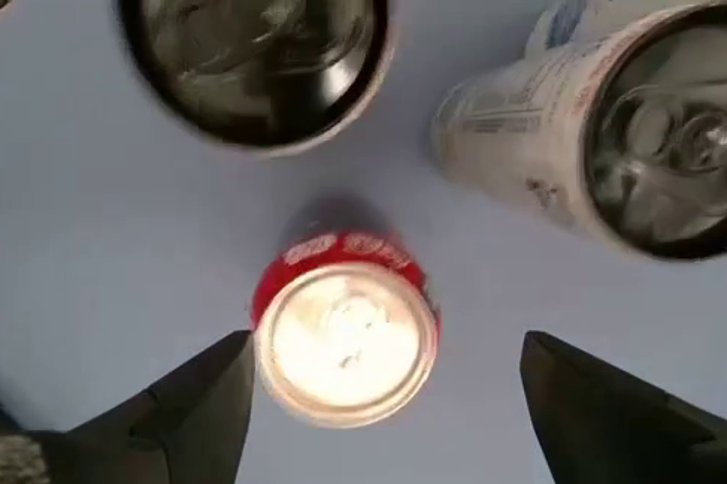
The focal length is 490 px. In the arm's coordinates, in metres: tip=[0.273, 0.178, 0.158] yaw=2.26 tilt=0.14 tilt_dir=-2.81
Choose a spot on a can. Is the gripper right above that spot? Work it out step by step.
Can: at (347, 318)
Where the gripper would land: (377, 312)
Error right in the image ≈ -0.008 m
Error up in the image ≈ -0.002 m
Image right, in the arm's axes = (cos(yaw), sin(yaw)) = (cos(2.26), sin(2.26)) = (-0.636, 0.772)
Image up, in the arm's axes = (-sin(yaw), cos(yaw)) = (-0.772, -0.636)
Move = error right × image right + error up × image up = -0.008 × (-0.636, 0.772) + (-0.002) × (-0.772, -0.636) = (0.007, -0.005) m
Goal = tip + move = (0.273, 0.178) + (0.007, -0.005) = (0.280, 0.173) m
Length of the move = √(0.007² + (-0.005)²) = 0.009 m
Lined up (within 0.02 m)? 0.009 < 0.02, so yes
